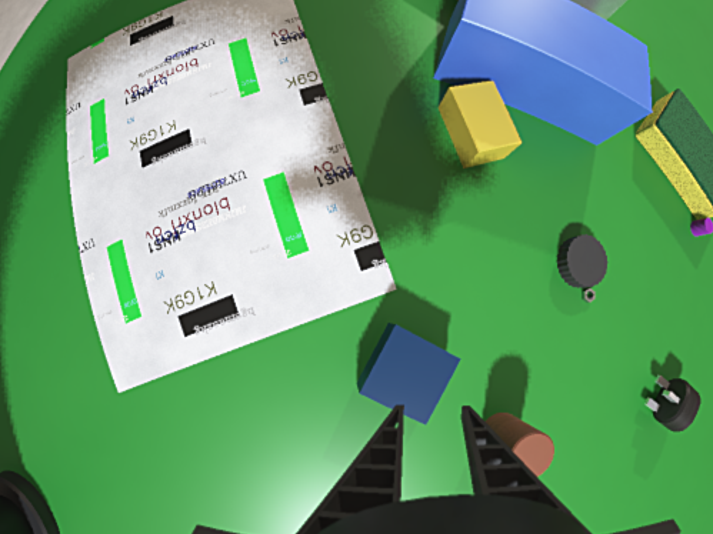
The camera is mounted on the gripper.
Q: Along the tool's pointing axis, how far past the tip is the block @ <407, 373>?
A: Roughly 6.6 centimetres.
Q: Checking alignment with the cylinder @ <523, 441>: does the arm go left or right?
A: From what I can see, right.
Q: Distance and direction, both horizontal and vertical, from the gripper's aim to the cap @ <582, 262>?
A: 11.5 centimetres to the right and 3.6 centimetres up in the gripper frame.
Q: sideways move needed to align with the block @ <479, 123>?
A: Roughly 3.5 centimetres to the right for the block @ <479, 123>.
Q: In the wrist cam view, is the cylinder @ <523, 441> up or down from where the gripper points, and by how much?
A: I'd say 5.4 centimetres down.
